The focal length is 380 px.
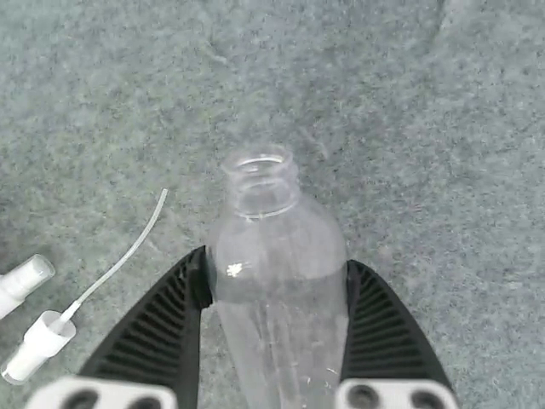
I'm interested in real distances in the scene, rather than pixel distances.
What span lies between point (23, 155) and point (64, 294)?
0.105m

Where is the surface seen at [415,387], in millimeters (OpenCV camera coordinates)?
(26, 36, 75)

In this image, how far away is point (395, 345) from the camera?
0.302ft

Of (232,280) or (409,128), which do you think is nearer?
(232,280)

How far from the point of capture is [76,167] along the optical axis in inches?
10.69

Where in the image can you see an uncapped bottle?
[266,214]

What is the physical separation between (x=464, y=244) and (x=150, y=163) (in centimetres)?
22.1

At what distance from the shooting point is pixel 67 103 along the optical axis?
0.281 m

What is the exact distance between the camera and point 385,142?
0.269 m

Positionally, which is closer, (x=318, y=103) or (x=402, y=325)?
(x=402, y=325)

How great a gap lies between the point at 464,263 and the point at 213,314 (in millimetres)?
168

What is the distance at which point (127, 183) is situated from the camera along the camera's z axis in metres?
0.268

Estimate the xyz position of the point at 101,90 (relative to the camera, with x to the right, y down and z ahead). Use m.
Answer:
(-0.131, -0.083, 0.282)

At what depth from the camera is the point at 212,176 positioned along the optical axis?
26.7 cm

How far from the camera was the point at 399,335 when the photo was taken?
0.095m

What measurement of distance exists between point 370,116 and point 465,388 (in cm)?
18.7

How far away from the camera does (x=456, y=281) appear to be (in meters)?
0.252

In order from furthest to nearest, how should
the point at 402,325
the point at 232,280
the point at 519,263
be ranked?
the point at 519,263
the point at 232,280
the point at 402,325
